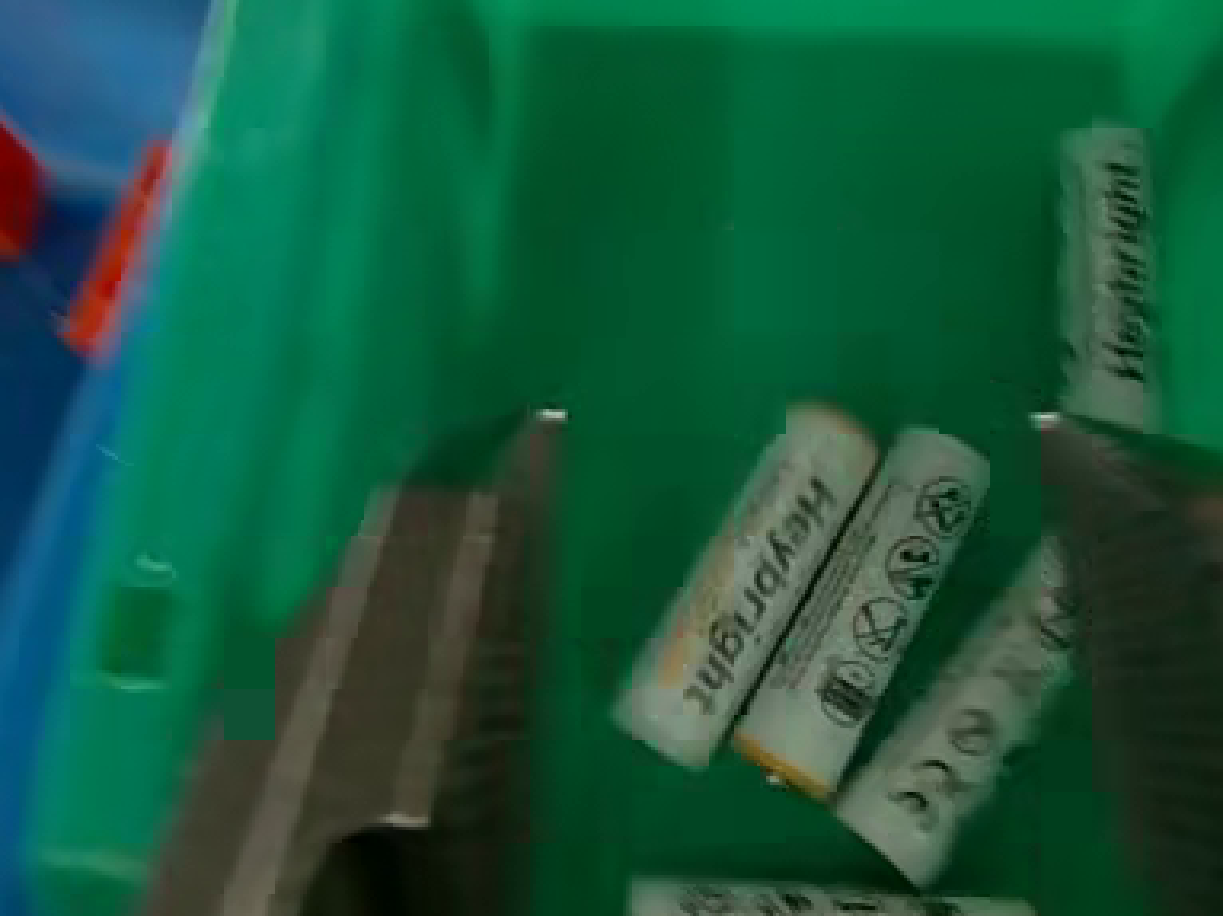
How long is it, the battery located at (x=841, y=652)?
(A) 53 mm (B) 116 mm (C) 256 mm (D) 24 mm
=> A
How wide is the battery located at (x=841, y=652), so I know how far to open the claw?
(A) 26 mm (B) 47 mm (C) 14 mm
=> C
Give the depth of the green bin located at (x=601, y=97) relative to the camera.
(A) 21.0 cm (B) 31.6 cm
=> A
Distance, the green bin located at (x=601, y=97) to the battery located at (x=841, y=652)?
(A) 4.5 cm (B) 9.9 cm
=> B
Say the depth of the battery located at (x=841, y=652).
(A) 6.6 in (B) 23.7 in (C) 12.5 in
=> A
